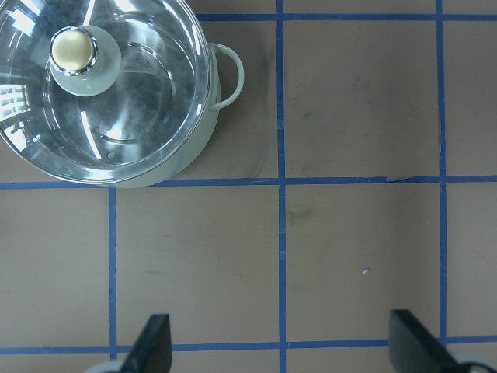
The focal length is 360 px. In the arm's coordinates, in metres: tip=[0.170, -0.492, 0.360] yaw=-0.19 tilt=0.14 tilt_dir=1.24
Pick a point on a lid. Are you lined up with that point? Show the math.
Lid: pixel (104, 78)
Where the gripper would land: (255, 238)
Error right in the image ~ -0.148 m
Error up in the image ~ 0.173 m
Image right, in the arm's axes = (cos(yaw), sin(yaw)) = (cos(-0.19), sin(-0.19)) = (0.982, -0.189)
Image up, in the arm's axes = (-sin(yaw), cos(yaw)) = (0.189, 0.982)
Move = error right * image right + error up * image up = -0.148 * (0.982, -0.189) + 0.173 * (0.189, 0.982) = (-0.113, 0.198) m
Target = tip + move = (0.170, -0.492) + (-0.113, 0.198) = (0.057, -0.294) m
Length of the move = sqrt((-0.113)**2 + 0.198**2) = 0.228 m
Lined up (within 0.02 m)? 0.228 >= 0.02, so no
